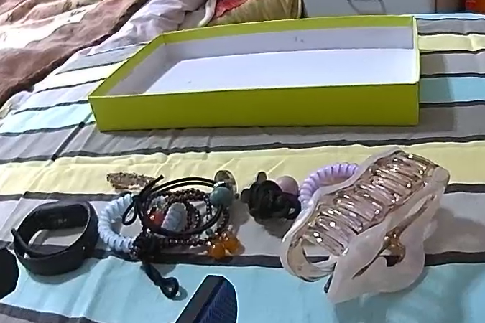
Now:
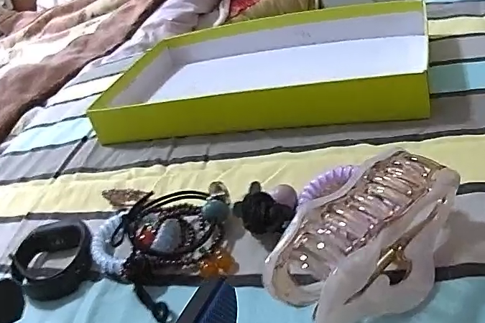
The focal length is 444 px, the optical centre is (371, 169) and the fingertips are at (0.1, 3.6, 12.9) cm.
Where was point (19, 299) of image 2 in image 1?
[14, 270]
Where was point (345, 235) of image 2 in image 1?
[356, 217]
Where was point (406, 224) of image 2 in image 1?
[405, 213]
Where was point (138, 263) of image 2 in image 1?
[148, 241]
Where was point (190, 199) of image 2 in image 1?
[195, 185]
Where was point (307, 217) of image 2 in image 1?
[321, 201]
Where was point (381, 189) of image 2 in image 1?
[383, 181]
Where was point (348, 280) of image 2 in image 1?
[359, 256]
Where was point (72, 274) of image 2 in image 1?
[77, 251]
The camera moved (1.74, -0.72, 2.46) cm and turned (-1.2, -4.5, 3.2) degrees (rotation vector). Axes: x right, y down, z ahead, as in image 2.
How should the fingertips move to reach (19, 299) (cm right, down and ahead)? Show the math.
In image 1: (14, 270)
Lens distortion: too large to triangulate
Estimated depth ≈ 13.5 cm
Right of the camera ≈ -14.6 cm
Down from the camera ≈ 5.4 cm
From the fingertips = (right, down, depth) - fingertips = (-14.6, 5.4, 13.5) - (0.1, 3.6, 12.9) = (-14.7, 1.8, 0.6) cm
Would the fingertips close on that exact spot? no
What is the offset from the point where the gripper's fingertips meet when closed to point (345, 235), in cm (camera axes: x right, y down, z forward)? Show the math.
In image 1: (356, 217)
Lens distortion: small
Without the rotation = (356, 217) rotated by (1.2, 4.5, -3.2) degrees = (393, 207)
Parallax in x = 393 - 345 = 48 px
Pixels from centre = 393 - 371 = 22 px
Depth = (focal length · move right - pixels from centre · move ahead) / parallax = (444 · 1.74 - 22 · 2.46) / 48 = (772.56 - 54.12) / 48 = 718.44 / 48 = 15.0 cm
Right of the camera = (x - centre x) · depth / focal length = (345 - 371) · 15.0 / 444 = -0.9 cm
Down from the camera = (y - centre y) · depth / focal length = (235 - 169) · 15.0 / 444 = 2.2 cm
From the fingertips = (right, down, depth) - fingertips = (-0.9, 2.2, 15.0) - (0.1, 3.6, 12.9) = (-1.0, -1.4, 2.1) cm
Would the fingertips close on that exact spot? no
